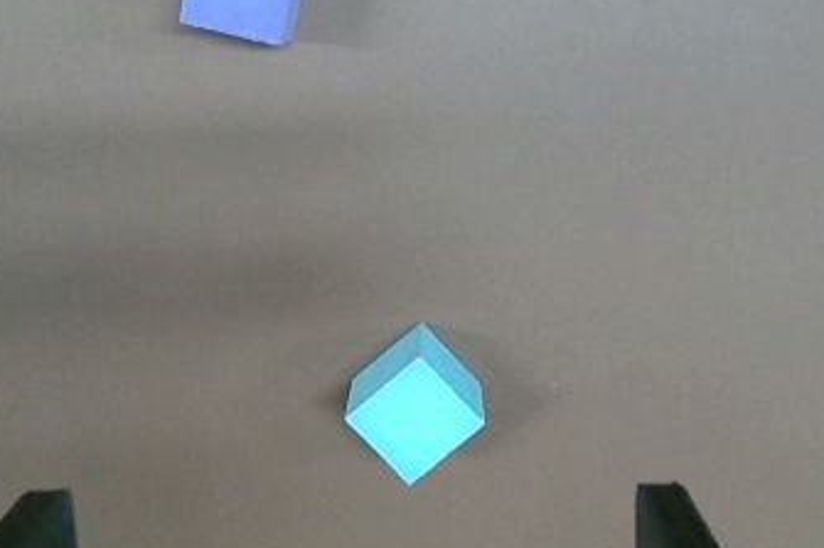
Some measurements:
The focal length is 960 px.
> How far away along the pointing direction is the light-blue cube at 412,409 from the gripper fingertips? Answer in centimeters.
38.9 centimetres
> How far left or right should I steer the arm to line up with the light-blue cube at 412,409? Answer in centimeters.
0.9 centimetres to the right
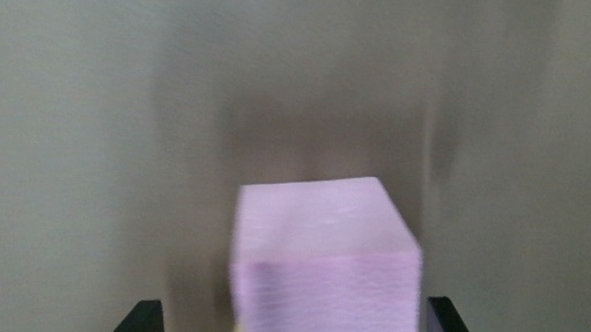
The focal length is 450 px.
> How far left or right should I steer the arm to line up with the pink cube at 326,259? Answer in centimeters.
1.1 centimetres to the right
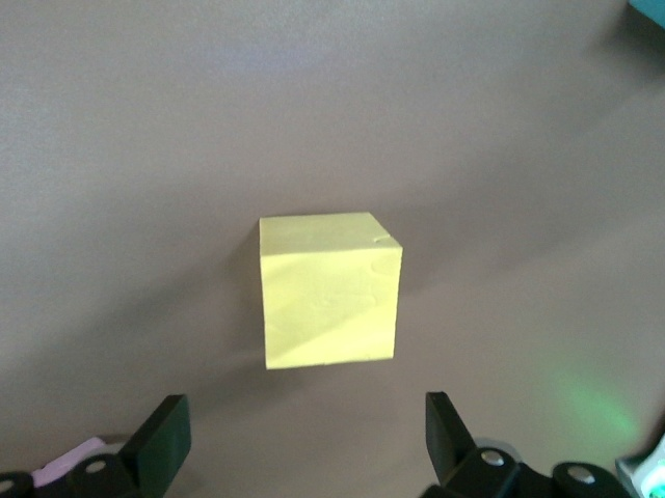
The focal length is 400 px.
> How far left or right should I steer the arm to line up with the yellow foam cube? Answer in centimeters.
0.9 centimetres to the right
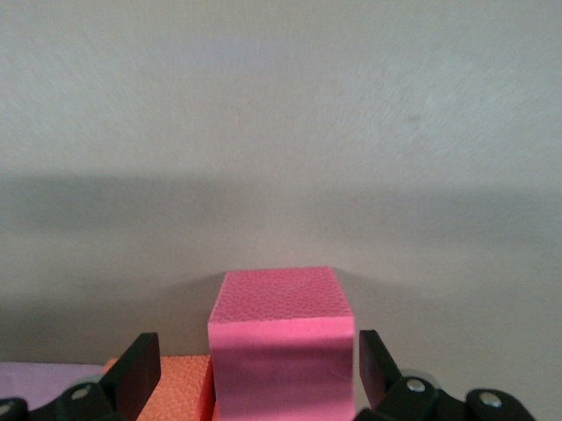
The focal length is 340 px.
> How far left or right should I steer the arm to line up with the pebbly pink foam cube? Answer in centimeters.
1.0 centimetres to the right
